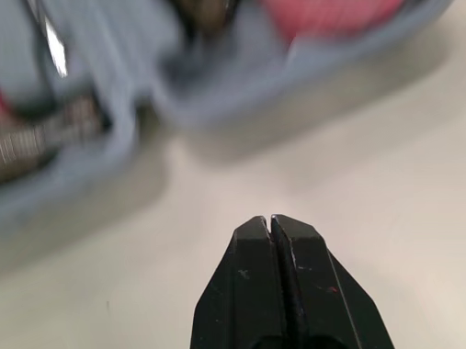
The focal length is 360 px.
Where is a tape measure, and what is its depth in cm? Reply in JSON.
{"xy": [330, 7], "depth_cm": 11.7}
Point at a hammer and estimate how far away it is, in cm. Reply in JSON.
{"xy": [7, 148], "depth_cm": 12.8}
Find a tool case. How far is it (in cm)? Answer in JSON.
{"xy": [131, 60], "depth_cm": 12.5}
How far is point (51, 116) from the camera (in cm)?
12.9
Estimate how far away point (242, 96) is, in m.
0.120
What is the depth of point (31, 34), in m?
0.133
